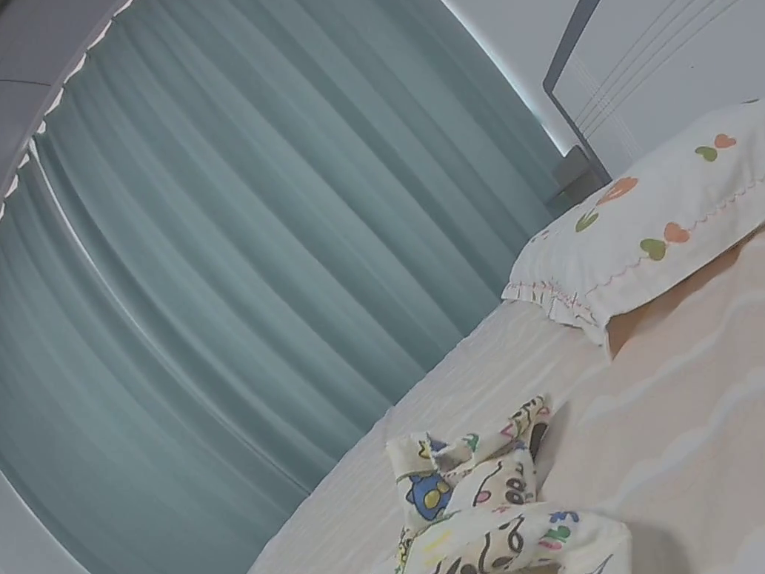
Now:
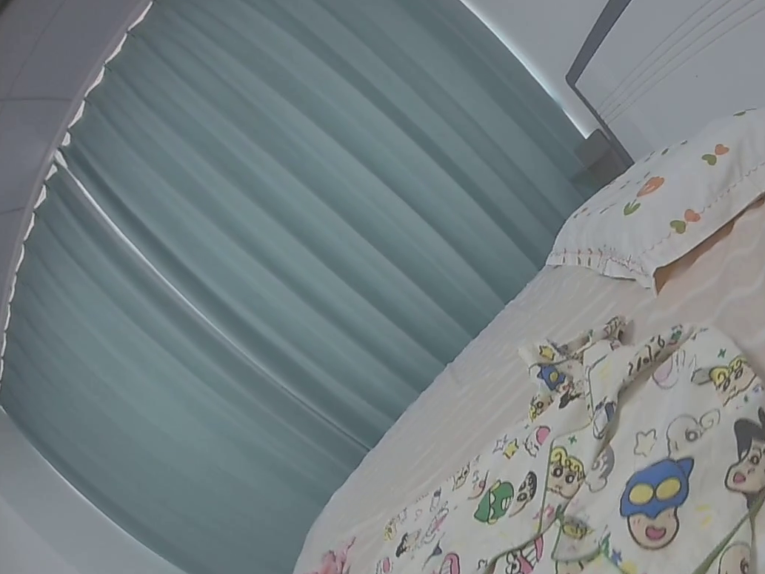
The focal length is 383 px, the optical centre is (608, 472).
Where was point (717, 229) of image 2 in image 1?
[715, 257]
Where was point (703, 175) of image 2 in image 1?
[697, 174]
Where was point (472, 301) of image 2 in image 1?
[429, 335]
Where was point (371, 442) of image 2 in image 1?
[305, 490]
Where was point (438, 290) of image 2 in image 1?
[390, 322]
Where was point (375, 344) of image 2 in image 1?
[320, 378]
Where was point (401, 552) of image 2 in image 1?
out of view
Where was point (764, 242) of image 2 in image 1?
out of view
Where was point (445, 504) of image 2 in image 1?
out of view
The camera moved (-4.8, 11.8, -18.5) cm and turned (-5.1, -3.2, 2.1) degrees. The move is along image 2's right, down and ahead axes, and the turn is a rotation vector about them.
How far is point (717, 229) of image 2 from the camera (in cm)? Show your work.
In image 1: (715, 257)
Lens distortion: too large to triangulate
Estimated depth ≈ 46.2 cm
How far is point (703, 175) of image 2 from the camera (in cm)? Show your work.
In image 1: (697, 174)
Lens distortion: too large to triangulate
Estimated depth ≈ 44.6 cm
